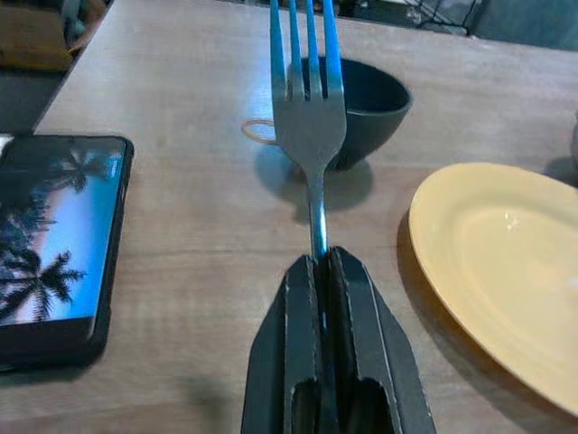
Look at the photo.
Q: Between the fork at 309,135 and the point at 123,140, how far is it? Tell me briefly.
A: 18.0 centimeters or so.
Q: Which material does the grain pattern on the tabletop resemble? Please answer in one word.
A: Wood
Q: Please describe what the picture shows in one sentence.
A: A black gripper holds a metal fork above a table on which there are a smartphone displaying palm trees, a dark bowl and a yellow plate.
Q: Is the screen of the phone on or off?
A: The screen of the phone is on.
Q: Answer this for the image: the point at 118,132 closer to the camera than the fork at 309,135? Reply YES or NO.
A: NO
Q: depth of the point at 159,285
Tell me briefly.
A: 18.5 centimeters from the camera.
